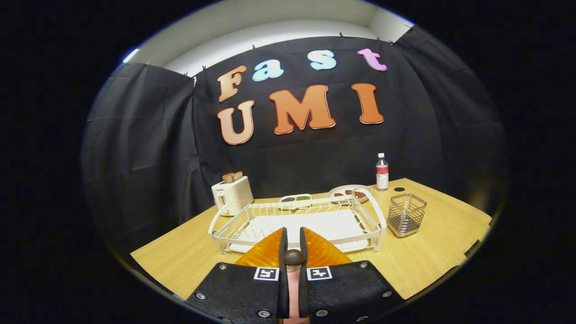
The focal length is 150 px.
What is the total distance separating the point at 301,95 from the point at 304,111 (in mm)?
126

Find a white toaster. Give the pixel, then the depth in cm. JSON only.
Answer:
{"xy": [231, 193], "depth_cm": 55.2}

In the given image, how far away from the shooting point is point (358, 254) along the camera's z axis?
9.53 inches

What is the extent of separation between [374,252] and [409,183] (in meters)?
0.620

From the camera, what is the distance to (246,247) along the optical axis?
1.025ft

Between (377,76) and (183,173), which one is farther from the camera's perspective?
(183,173)

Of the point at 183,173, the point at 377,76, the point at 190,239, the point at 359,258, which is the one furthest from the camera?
the point at 183,173

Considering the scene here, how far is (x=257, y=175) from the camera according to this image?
899mm

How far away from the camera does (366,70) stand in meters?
0.650

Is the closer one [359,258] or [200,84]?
[359,258]

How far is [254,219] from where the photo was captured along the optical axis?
494mm

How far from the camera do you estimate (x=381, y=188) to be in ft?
1.983

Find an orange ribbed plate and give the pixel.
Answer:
[320,254]

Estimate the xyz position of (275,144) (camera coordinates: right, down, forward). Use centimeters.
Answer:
(-9.1, -15.9, 84.4)

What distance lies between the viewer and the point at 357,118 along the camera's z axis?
28.62 inches

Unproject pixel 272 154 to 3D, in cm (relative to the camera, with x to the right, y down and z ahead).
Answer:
(-11.0, -9.1, 85.8)

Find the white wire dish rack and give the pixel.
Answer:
(360, 212)

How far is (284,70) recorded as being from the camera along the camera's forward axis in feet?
2.486

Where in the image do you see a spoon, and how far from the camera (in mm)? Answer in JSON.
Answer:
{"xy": [293, 258], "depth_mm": 78}

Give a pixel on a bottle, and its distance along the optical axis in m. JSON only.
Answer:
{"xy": [382, 172], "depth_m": 0.586}

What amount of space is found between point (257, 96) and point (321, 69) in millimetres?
460

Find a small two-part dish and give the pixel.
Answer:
[295, 199]

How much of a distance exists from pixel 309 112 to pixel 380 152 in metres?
0.486
